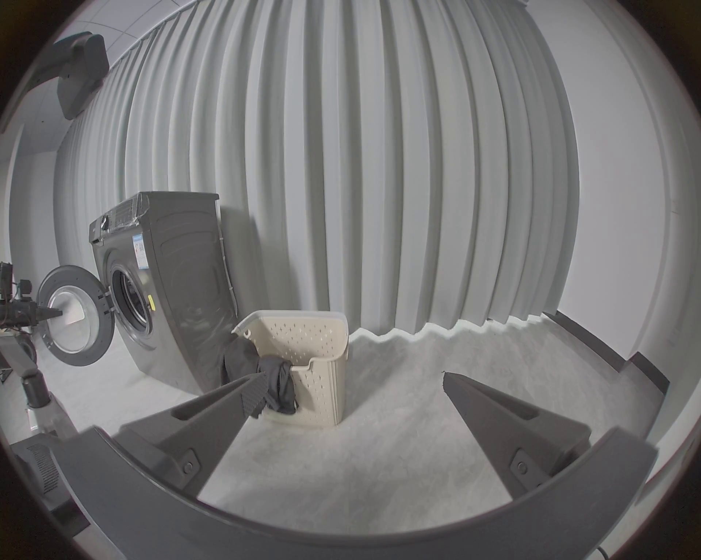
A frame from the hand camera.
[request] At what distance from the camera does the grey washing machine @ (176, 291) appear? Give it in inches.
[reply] about 20.8 inches
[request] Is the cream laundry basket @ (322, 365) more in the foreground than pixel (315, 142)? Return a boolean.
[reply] true
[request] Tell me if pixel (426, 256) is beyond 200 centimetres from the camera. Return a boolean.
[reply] false
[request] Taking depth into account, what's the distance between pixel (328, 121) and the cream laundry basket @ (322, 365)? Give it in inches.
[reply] about 40.2 inches
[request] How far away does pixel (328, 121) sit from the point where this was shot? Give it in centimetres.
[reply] about 74.3 centimetres
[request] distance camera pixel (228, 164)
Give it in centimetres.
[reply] about 78.7 centimetres
